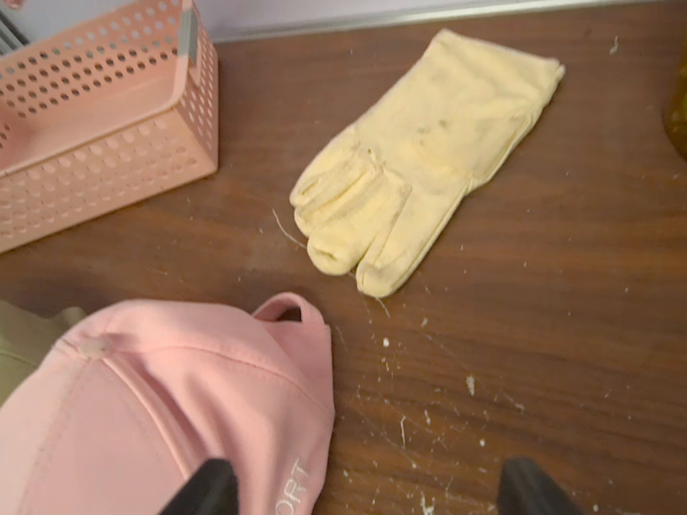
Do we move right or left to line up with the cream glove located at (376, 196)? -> right
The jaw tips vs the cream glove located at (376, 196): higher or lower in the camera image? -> lower
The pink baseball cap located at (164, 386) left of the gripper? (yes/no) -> yes
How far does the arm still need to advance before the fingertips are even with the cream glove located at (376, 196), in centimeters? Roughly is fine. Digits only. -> 26
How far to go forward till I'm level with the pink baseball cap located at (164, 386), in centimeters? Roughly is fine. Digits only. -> 10
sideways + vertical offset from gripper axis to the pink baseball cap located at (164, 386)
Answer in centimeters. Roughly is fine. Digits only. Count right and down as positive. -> (-9, 7)
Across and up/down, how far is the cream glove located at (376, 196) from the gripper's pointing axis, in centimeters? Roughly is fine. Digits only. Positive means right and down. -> (2, 5)
